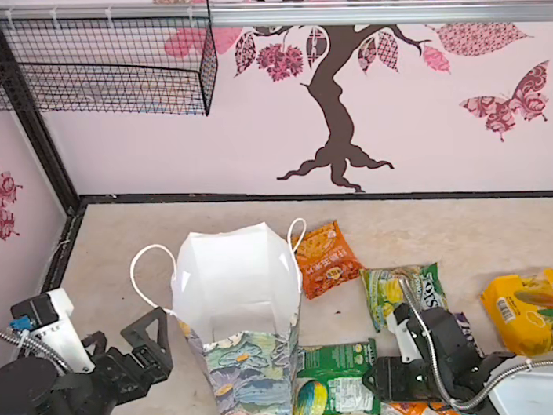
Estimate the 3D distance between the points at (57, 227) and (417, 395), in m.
0.86
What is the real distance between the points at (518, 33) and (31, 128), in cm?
90.9
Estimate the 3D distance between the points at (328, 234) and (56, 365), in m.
0.71
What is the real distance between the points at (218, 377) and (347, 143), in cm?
61.7
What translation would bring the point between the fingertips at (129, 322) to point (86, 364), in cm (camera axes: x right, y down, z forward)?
-1.0, 2.9, -10.0
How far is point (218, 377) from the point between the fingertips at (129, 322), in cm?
14.7
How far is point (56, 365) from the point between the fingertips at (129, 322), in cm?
18.8
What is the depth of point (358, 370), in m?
0.94
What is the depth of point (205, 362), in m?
0.72
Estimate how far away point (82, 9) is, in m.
0.92
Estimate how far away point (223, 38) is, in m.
1.00
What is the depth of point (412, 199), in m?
1.23
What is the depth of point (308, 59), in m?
1.04
